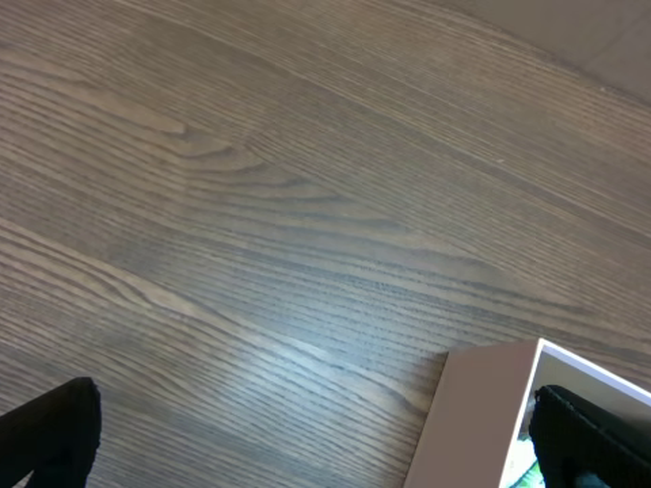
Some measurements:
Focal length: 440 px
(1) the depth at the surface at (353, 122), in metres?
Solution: Close to 0.379 m.
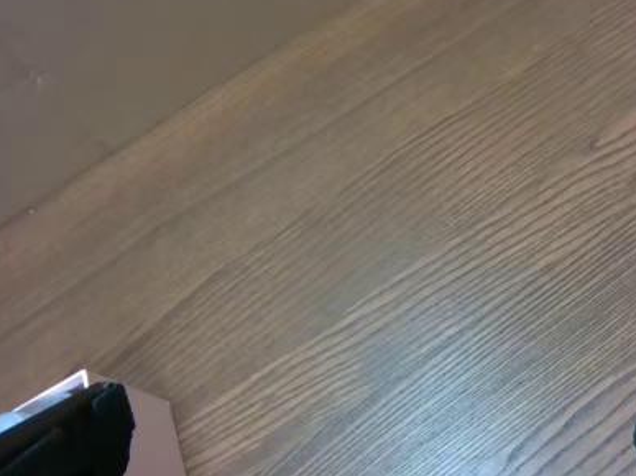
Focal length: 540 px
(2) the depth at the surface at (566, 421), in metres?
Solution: Close to 0.360 m.
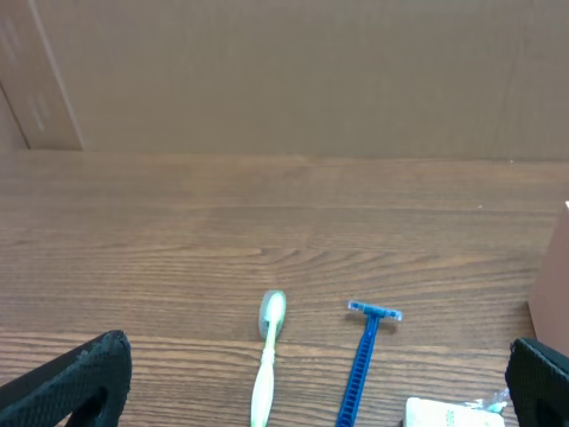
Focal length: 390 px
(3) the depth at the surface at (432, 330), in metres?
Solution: Close to 0.302 m.
